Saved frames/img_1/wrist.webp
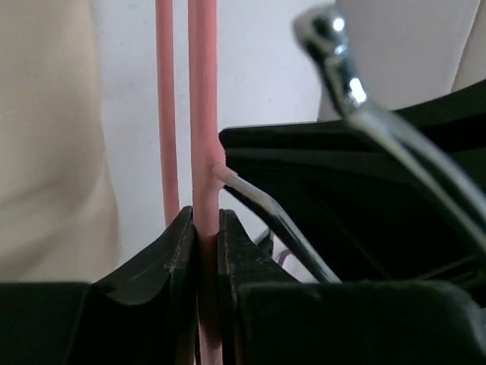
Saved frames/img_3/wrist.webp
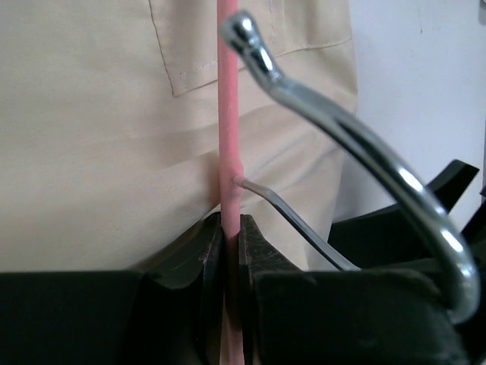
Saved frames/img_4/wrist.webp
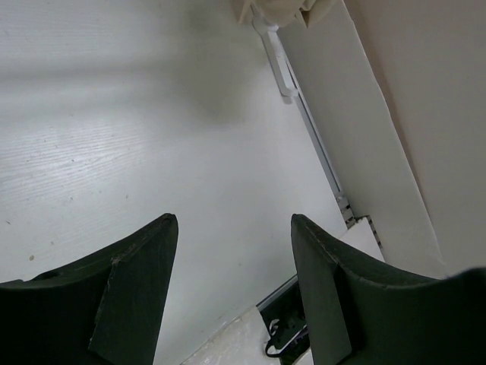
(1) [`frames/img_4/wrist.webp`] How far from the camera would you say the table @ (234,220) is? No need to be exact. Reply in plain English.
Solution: The depth is 0.51 meters.
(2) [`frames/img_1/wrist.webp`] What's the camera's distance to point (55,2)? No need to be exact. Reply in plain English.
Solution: 0.13 meters.
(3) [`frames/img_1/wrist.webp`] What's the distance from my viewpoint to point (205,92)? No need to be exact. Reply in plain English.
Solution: Point (205,92) sits about 0.11 meters away.
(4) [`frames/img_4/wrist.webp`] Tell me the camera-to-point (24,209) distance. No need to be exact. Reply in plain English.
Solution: 0.34 meters from the camera.
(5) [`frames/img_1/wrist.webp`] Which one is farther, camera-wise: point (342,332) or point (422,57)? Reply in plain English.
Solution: Point (422,57) is further.
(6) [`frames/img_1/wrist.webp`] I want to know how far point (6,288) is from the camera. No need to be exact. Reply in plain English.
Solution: Roughly 0.03 meters.
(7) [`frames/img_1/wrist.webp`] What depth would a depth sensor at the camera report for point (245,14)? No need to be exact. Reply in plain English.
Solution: Approximately 0.29 meters.
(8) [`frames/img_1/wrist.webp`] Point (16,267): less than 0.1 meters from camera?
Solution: no
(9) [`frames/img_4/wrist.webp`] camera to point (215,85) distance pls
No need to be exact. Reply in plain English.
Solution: 0.56 meters.
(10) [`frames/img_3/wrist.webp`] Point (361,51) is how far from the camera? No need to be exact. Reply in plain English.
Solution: Maybe 0.24 meters.
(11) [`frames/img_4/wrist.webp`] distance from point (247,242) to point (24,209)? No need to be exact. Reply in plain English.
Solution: Looks like 0.32 meters.
